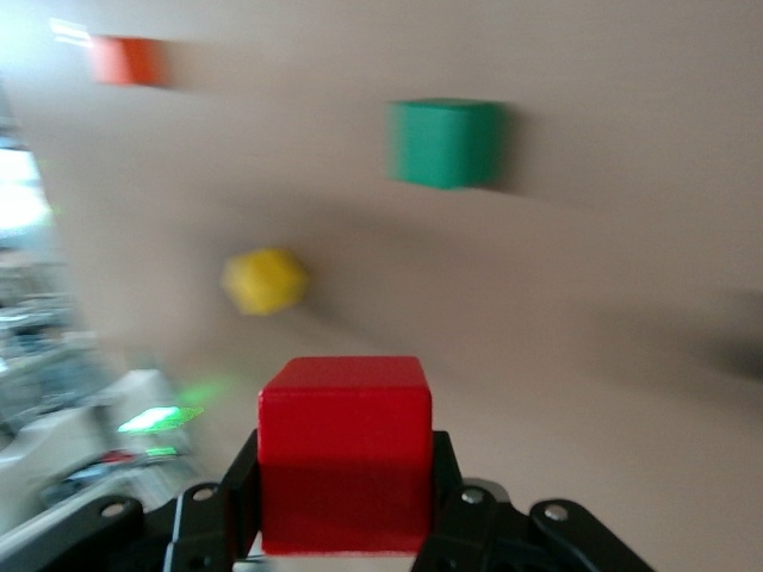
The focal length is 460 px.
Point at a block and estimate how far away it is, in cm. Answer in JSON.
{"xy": [346, 422], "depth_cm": 12.8}
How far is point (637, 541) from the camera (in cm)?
32.6
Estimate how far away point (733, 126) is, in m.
0.22
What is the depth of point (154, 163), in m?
0.66
